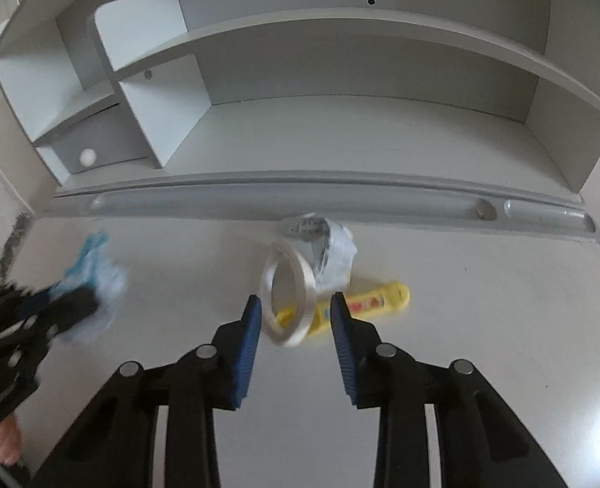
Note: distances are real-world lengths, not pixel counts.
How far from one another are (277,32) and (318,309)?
6.87 inches

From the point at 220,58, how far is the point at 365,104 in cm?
19.6

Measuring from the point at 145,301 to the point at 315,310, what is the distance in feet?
0.40

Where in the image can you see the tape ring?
(285, 296)

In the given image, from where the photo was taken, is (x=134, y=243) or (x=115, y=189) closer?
(x=134, y=243)

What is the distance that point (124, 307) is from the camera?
0.16 metres

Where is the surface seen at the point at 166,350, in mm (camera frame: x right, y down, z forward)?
(-84, 68, 140)

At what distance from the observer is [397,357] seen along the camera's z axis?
75mm

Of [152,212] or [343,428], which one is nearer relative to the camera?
[343,428]

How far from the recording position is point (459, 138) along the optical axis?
0.23m

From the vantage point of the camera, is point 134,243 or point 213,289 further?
point 134,243

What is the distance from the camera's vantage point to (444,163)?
0.20m

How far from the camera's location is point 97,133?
0.22 m

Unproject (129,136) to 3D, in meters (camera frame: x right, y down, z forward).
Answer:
(-0.195, -0.122, 0.233)

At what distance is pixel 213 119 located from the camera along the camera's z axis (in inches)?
11.56

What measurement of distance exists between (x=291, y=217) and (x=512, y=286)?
16.9 cm

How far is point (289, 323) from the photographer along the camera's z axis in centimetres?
13.3

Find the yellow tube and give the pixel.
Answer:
(373,301)

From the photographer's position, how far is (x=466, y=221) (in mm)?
169
